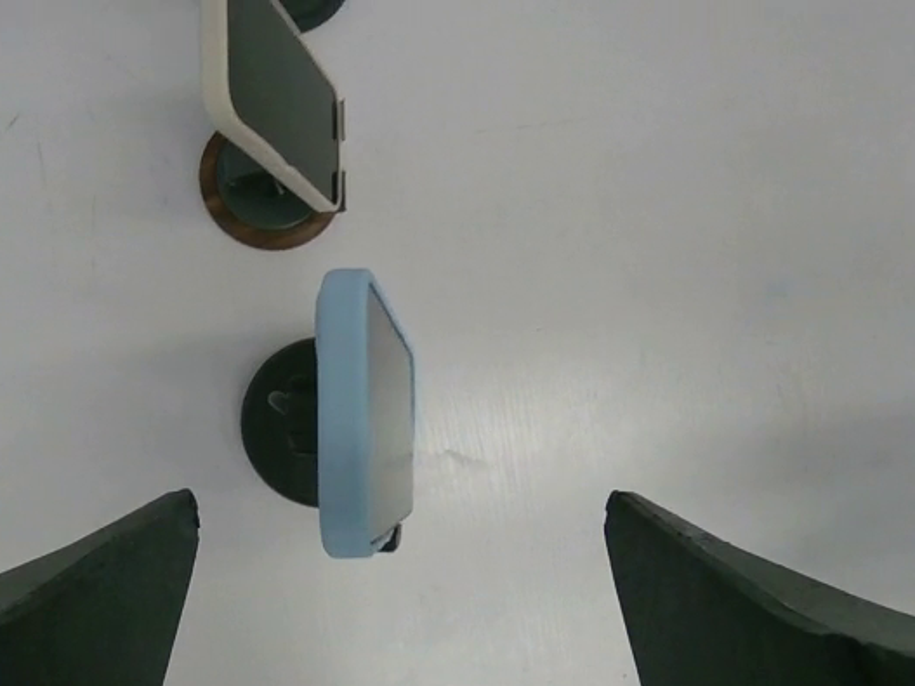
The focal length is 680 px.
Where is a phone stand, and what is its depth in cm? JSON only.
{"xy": [252, 207], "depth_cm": 43.7}
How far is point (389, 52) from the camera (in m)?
0.457
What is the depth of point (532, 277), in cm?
46.8
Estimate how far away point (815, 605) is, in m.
0.085
